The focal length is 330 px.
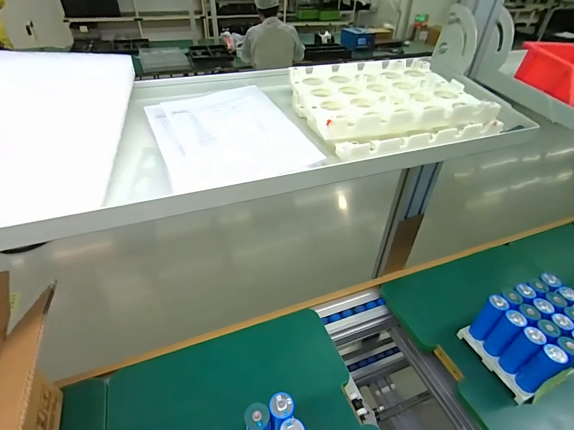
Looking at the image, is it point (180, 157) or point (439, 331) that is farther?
point (439, 331)

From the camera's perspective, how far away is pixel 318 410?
705 mm

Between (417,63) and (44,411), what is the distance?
0.888 metres

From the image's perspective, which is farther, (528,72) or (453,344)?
(453,344)

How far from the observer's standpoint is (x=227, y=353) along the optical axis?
0.785 metres

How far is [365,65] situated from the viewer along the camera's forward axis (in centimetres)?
51.8

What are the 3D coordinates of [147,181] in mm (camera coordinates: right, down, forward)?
(-154, -37, 361)

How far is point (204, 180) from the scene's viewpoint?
375 millimetres

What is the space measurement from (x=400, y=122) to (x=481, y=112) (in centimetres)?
11.6

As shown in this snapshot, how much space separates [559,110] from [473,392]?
58.7 cm

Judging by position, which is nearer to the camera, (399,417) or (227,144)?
(227,144)

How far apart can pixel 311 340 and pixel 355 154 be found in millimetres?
560

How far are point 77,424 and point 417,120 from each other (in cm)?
81.3

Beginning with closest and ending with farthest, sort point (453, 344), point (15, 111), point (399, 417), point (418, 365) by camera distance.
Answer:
point (15, 111) < point (453, 344) < point (418, 365) < point (399, 417)

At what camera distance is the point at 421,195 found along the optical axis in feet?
2.685

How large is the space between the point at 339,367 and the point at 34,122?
0.734m

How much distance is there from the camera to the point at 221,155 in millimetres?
401

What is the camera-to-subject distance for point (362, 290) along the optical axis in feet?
3.126

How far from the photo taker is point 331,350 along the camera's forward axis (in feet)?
2.545

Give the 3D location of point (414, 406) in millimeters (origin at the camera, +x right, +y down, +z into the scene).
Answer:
(440, 659, 1127)

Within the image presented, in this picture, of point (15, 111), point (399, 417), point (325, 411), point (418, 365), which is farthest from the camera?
point (399, 417)

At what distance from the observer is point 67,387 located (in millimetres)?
683

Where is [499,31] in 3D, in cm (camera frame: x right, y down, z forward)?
(38.2, -32.9, 58.6)
